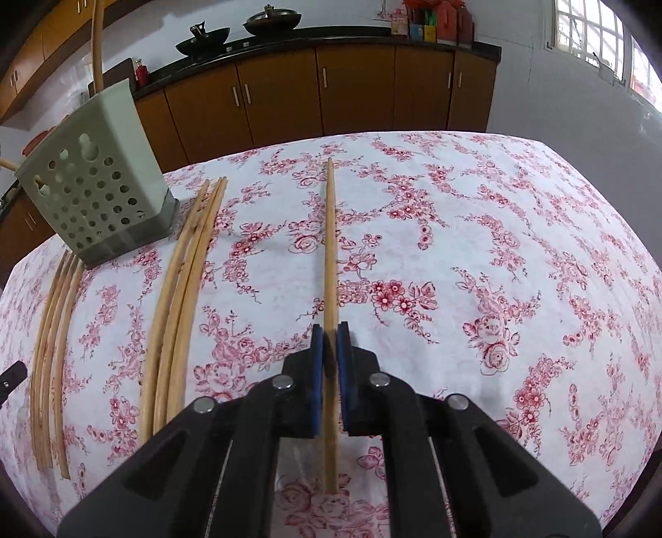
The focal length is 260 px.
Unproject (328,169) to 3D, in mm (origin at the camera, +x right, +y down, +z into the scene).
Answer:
(-2, -99, 237)

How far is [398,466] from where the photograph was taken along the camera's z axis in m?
0.045

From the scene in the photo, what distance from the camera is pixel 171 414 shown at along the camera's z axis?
0.335 ft

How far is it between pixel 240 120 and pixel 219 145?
7.09 inches

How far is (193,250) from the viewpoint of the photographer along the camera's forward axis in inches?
6.96

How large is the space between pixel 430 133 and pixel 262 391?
0.366 metres

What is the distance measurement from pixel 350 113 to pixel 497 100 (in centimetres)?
104.2

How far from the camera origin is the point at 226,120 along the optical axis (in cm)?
105.3

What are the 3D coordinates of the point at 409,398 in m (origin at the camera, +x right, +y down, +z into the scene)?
(0.025, 0.040, 0.069)

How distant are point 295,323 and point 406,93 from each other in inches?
58.46

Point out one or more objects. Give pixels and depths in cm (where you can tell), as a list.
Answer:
- black worktop (331, 35)
- white wall (538, 83)
- cabinets (352, 91): 108.4 cm
- chopstick (329, 248): 17.0 cm

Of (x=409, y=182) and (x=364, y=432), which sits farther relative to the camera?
(x=409, y=182)

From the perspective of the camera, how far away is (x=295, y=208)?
203 millimetres

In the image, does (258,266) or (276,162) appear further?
(276,162)

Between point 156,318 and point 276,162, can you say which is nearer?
point 156,318

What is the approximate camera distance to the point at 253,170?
0.819 ft

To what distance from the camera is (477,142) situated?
0.294m

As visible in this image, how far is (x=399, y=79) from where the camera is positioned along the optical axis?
105.3 centimetres
